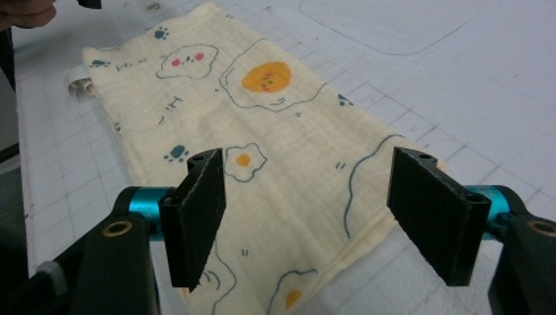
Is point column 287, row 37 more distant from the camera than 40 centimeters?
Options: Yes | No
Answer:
No
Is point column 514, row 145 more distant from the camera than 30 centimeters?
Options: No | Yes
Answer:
No
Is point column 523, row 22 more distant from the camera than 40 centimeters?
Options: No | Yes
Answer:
No
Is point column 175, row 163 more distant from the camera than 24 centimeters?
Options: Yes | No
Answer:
No
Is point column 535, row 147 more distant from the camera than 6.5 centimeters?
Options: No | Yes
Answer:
Yes
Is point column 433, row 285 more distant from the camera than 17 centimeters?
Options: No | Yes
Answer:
No
